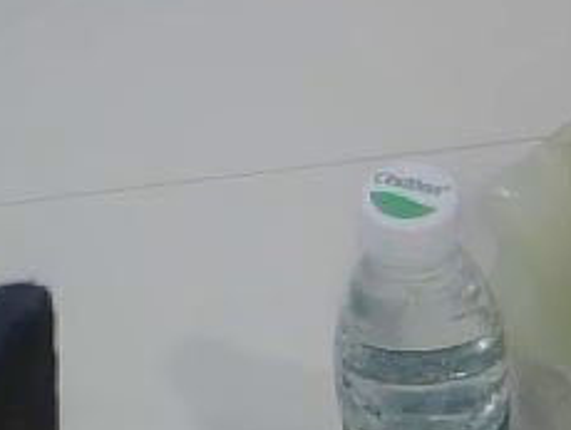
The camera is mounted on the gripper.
Tell me the width of the white cap in the real world. (Unit: cm) -> Around 2.8 centimeters.
Distance of the white cap seen at (410, 197) relative to the bottle seen at (420, 359)? (Unit: cm) -> Around 5.8 centimeters.
How far from the camera would you say the white cap is? (Unit: cm) -> Around 36.0 centimeters.
